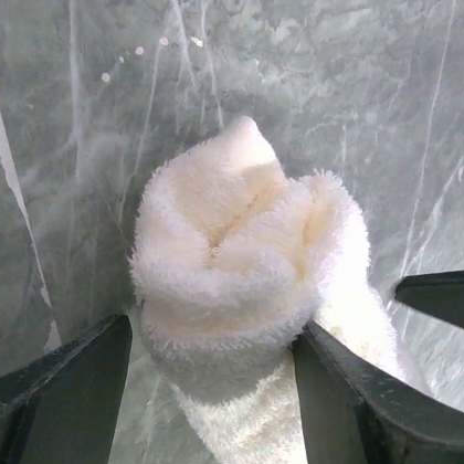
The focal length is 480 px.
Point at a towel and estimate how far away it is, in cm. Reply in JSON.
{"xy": [251, 256], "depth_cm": 12.5}
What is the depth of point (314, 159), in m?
0.196
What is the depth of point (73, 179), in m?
0.131
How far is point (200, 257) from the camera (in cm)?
12.7
